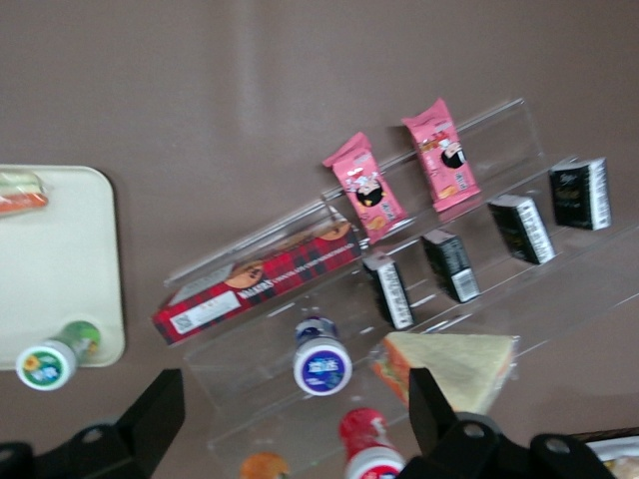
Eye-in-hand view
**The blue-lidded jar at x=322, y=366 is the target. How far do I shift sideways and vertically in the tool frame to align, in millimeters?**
right: 8, down: 97

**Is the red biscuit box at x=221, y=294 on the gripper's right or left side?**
left

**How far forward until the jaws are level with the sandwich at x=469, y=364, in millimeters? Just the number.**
188

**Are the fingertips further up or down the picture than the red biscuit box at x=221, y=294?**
down

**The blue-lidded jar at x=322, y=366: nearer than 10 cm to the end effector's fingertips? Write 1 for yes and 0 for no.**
0

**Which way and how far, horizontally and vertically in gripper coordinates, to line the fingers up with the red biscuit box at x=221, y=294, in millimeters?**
left: 102, down: 39

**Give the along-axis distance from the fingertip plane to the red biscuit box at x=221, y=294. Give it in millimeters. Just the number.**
255

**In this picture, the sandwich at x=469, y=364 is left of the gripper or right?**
right

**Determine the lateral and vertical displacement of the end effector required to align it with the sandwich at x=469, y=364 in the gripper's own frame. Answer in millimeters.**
right: 143, down: 86

